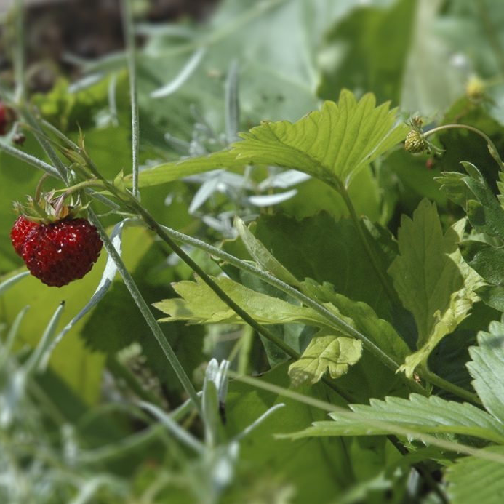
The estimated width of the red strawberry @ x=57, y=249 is 14 mm.
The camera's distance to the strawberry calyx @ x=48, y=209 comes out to 207 mm.
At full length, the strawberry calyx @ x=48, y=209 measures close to 12 mm.
